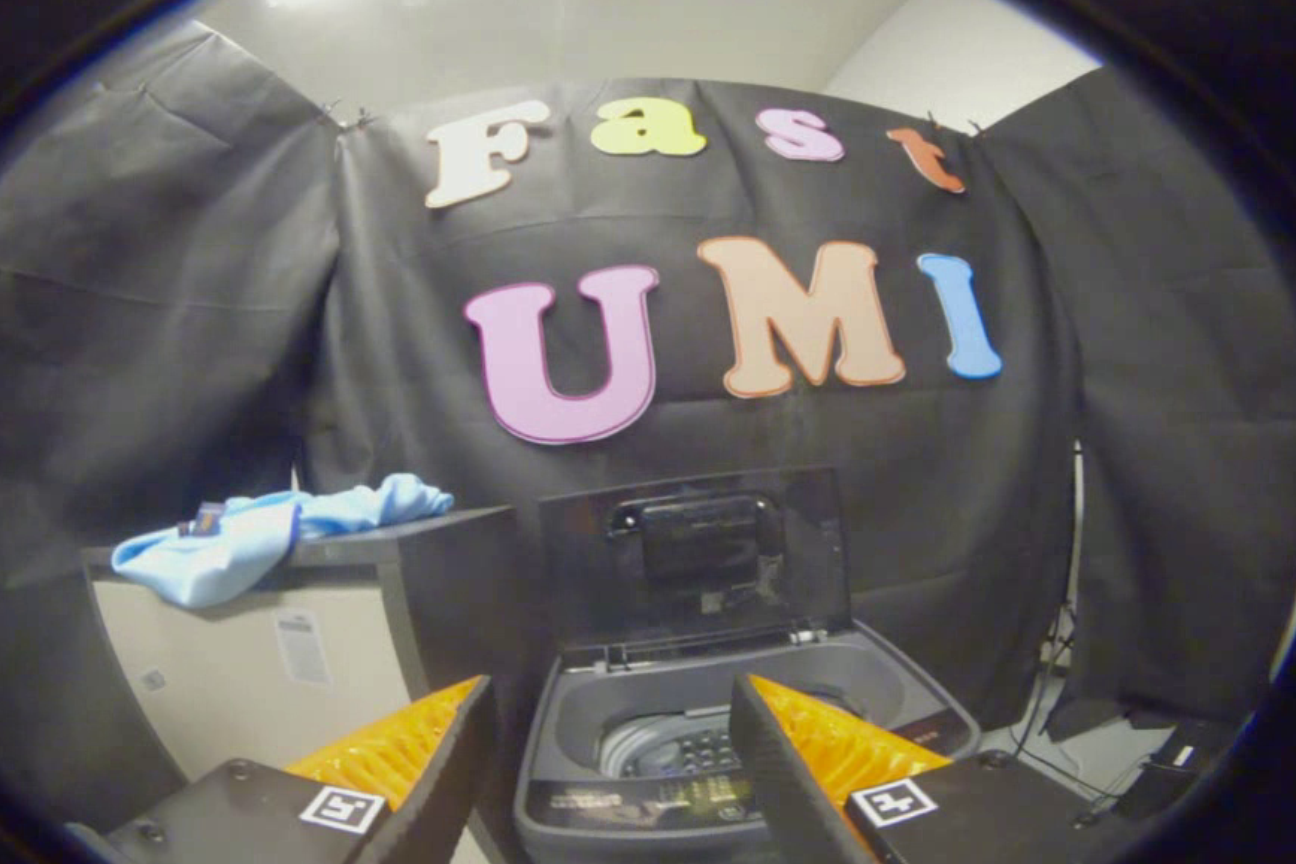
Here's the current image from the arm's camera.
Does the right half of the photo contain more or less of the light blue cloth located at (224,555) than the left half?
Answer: Less.
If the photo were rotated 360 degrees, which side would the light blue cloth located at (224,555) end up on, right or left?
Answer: Left.
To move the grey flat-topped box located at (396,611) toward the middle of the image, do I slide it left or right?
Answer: Right.
